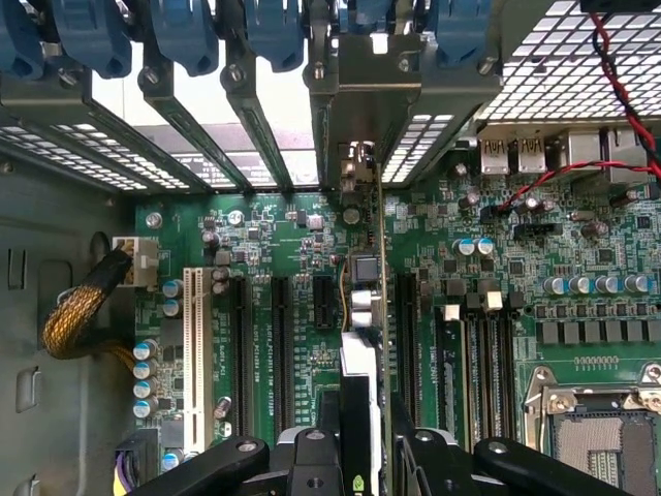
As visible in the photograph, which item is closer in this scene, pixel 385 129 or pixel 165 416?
pixel 385 129

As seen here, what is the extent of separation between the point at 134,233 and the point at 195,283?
47 mm

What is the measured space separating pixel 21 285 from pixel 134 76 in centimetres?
9.2

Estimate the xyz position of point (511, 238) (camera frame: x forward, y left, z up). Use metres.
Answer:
(0.207, -0.093, 0.007)

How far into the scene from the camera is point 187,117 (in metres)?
0.114

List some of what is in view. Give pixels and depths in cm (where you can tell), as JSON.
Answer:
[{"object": "green motherboard", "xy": [289, 248], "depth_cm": 20.7}, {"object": "gpu", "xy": [362, 309]}]

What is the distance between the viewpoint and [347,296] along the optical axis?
8.01 inches

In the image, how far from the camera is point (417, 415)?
199 millimetres

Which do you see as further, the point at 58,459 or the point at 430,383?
the point at 430,383

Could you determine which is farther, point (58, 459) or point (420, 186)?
point (420, 186)

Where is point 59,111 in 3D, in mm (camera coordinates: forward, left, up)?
(103, 69, 36)

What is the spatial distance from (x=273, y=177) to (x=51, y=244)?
9.2cm

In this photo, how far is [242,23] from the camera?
0.095m

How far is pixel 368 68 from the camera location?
98mm

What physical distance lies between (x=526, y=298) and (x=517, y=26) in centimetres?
13.8

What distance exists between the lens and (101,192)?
0.620ft

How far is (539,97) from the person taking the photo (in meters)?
0.151

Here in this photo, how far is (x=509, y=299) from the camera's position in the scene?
0.624 ft
